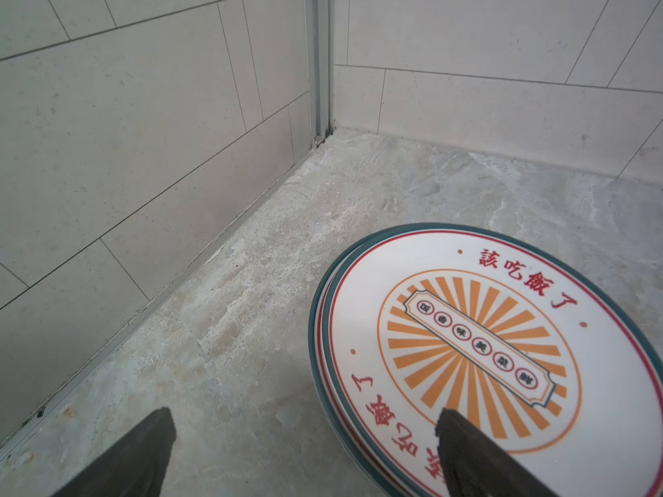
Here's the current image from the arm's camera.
between point (410, 189) and point (89, 305) which is further from camera point (410, 189)
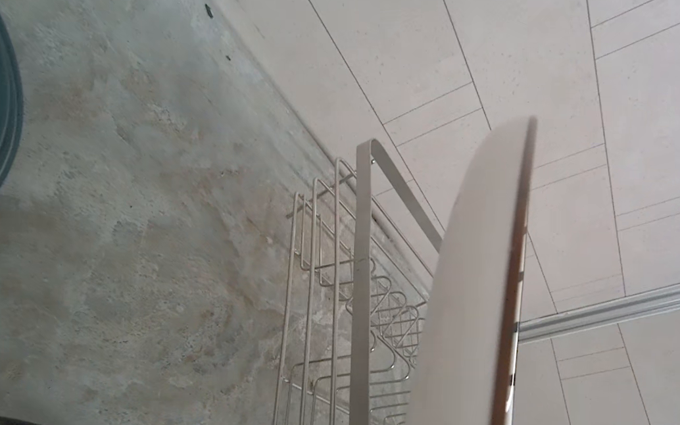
between point (66, 277) and point (514, 25) which is further from camera point (514, 25)
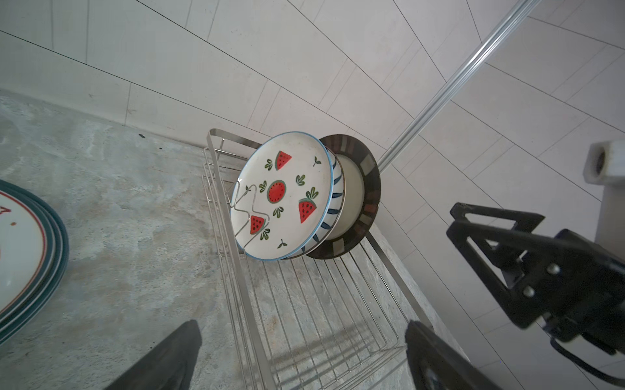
between point (463, 311) and point (118, 298) which is further from camera point (463, 311)
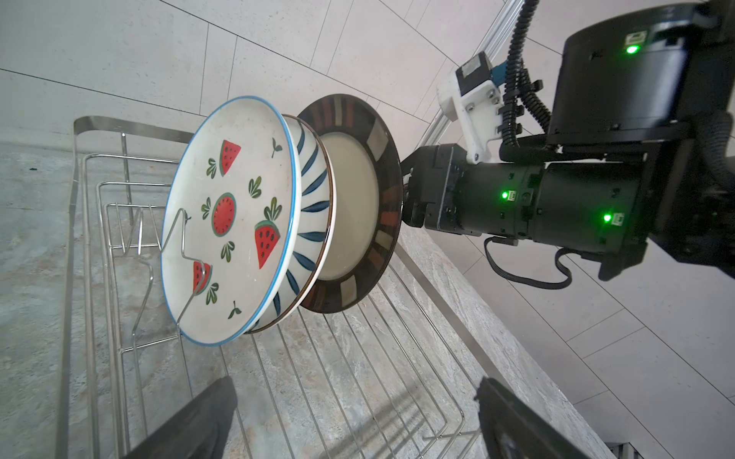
between point (618, 429) and point (130, 368) which is further from camera point (618, 429)
